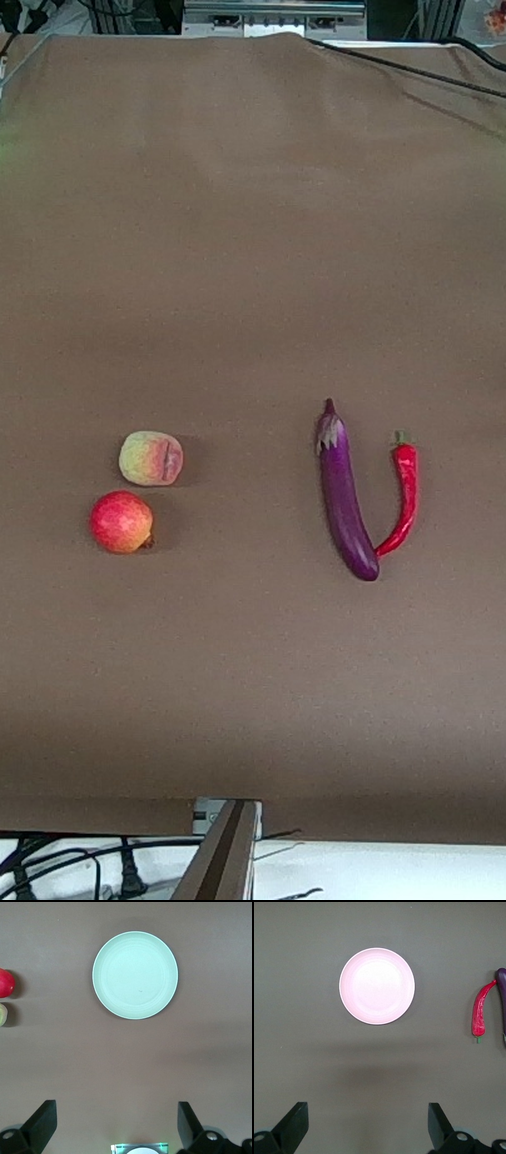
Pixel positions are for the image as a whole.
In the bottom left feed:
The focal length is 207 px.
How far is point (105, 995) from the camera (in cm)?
56.9
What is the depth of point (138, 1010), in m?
0.57
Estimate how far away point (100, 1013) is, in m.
0.59
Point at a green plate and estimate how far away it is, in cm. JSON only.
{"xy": [135, 975], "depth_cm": 56.5}
